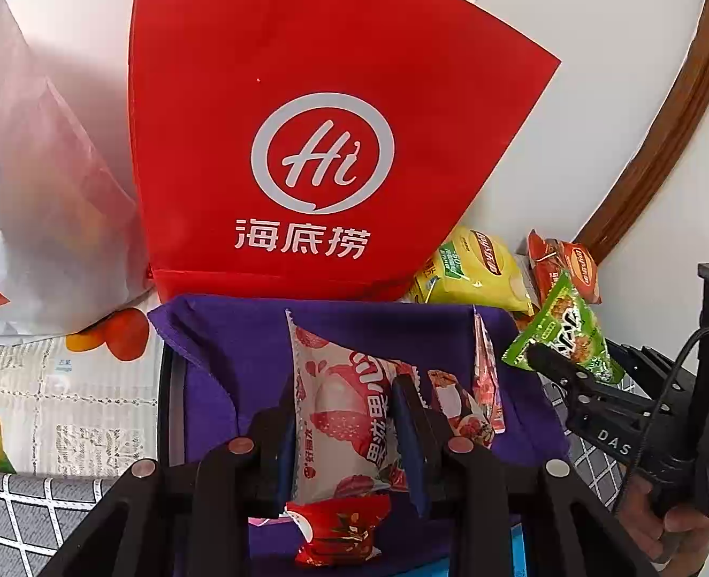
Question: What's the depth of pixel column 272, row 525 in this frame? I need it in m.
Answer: 0.170 m

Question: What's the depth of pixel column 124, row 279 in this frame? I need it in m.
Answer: 0.220 m

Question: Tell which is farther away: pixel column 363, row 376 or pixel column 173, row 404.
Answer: Pixel column 173, row 404

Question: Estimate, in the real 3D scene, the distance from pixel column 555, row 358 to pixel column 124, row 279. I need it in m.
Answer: 0.322 m

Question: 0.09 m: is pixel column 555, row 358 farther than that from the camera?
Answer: Yes

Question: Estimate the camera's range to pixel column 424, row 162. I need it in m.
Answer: 0.192 m

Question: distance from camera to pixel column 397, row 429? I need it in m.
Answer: 0.105 m

